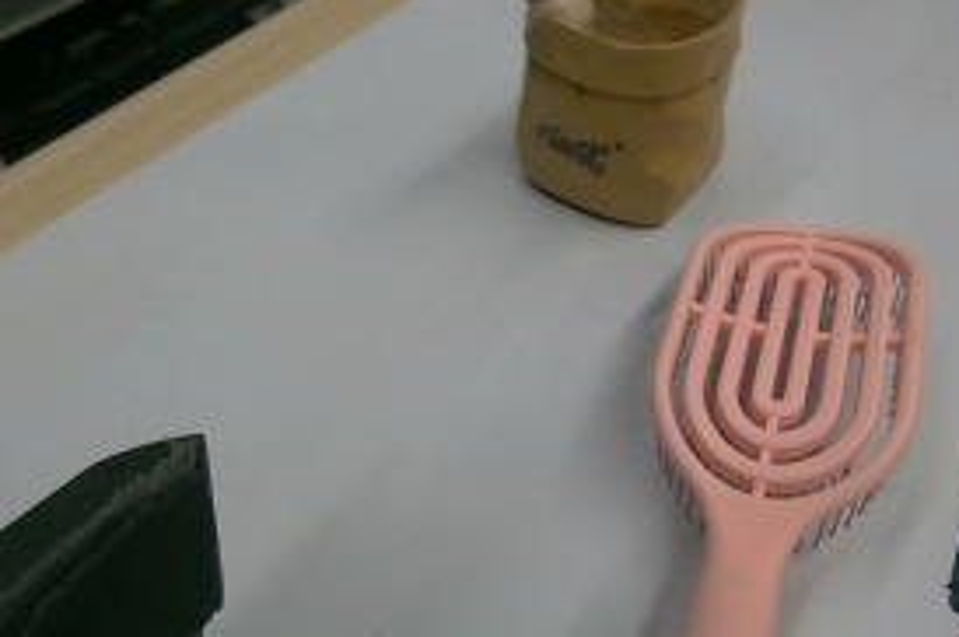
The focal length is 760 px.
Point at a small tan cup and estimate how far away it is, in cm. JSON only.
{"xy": [624, 96], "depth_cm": 26.4}
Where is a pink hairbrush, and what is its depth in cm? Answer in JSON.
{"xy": [789, 358], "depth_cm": 23.1}
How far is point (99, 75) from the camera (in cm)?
179.2
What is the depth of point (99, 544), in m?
0.067
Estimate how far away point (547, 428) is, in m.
0.256
